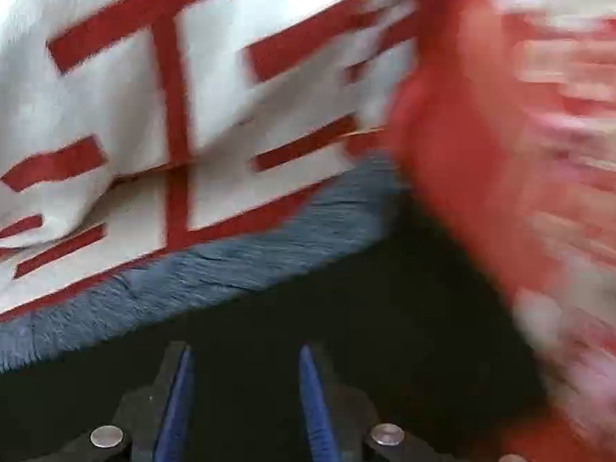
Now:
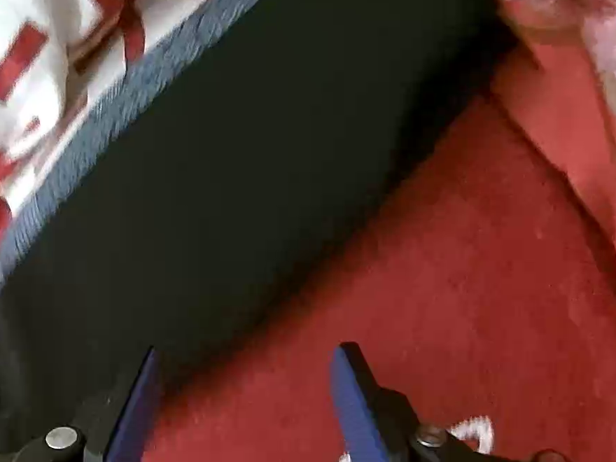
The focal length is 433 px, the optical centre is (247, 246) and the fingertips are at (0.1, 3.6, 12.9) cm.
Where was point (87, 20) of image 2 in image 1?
[148, 161]
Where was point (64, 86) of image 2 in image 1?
[88, 208]
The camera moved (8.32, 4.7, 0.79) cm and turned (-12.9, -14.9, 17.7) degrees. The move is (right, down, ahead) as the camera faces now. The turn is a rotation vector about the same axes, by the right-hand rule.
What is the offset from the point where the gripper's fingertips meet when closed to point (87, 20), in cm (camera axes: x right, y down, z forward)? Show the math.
In image 1: (148, 161)
Lens distortion: too large to triangulate
Estimated depth ≈ 22.6 cm
Right of the camera ≈ -9.8 cm
Down from the camera ≈ -13.8 cm
From the fingertips = (right, down, depth) - fingertips = (-9.8, -13.8, 22.6) - (0.1, 3.6, 12.9) = (-9.9, -17.4, 9.7) cm
Would the fingertips close on that exact spot? no
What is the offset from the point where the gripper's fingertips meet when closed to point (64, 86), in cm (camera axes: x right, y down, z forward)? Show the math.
In image 1: (88, 208)
Lens distortion: too large to triangulate
Estimated depth ≈ 25.6 cm
Right of the camera ≈ -12.2 cm
Down from the camera ≈ -10.6 cm
From the fingertips = (right, down, depth) - fingertips = (-12.2, -10.6, 25.6) - (0.1, 3.6, 12.9) = (-12.3, -14.2, 12.7) cm
Would the fingertips close on that exact spot? no
